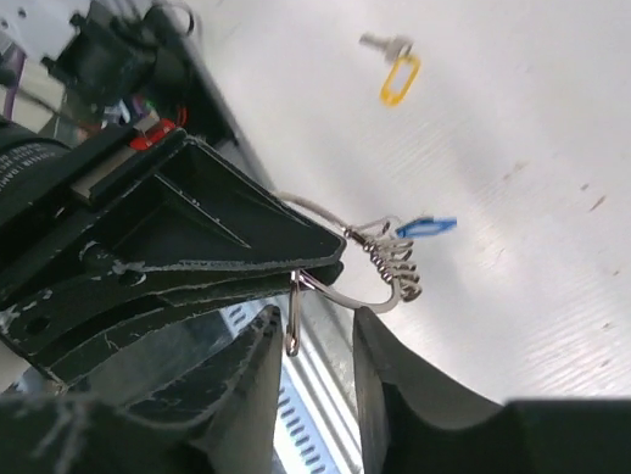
From the camera's point of view, is the surface at 223,297 or the yellow-tagged key at 396,73 farther away?
the yellow-tagged key at 396,73

What is the distance between the camera and the surface at 454,389? A rough figure will do.
about 8 cm

How far is the surface at 247,162 from me, looking through this camera? A rough figure will do.
about 51 cm

Could you tell me how far apart the yellow-tagged key at 396,73 and the surface at 609,9 really are? A rough figure will do.
about 18 cm

depth check: the surface at 246,424 beyond the surface at 515,294? Yes or no?
no

Straight-line distance, the surface at 246,424 to the surface at 247,162? A rough figure will do.
about 46 cm

What's the camera's distance to the surface at 128,56? A rough figure will do.
about 44 cm

